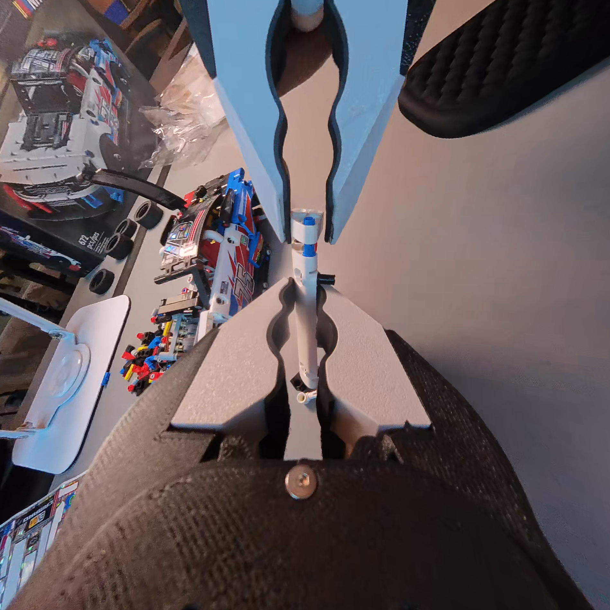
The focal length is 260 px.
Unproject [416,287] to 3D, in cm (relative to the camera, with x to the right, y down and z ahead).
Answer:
(8.3, -1.3, 19.3)

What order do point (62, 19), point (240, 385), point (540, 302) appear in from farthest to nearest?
point (62, 19), point (540, 302), point (240, 385)

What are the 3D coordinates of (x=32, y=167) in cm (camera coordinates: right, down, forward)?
(-41.5, -20.9, 39.1)

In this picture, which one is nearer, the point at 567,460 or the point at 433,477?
the point at 433,477

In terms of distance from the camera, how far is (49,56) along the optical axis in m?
0.40

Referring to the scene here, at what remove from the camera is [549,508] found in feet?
0.40

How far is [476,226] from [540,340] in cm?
8.8

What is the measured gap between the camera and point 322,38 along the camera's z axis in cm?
13.0

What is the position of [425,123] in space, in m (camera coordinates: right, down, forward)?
(0.111, -0.168, 0.241)

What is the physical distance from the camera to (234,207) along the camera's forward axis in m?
0.26

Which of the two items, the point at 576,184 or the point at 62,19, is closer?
the point at 576,184

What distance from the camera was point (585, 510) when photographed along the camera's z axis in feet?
0.39

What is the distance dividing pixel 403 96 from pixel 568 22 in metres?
0.12

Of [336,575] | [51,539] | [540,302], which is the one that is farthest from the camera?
[51,539]

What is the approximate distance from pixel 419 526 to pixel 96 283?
538mm

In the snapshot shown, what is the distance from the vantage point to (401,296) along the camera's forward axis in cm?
19.6

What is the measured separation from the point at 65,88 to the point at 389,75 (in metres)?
0.60

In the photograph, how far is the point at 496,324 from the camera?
0.529 ft

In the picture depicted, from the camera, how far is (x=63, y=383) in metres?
0.35

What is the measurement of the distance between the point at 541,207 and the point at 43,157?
633 millimetres

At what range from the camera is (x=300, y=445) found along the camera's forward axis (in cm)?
18.6

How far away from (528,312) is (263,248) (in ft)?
0.72
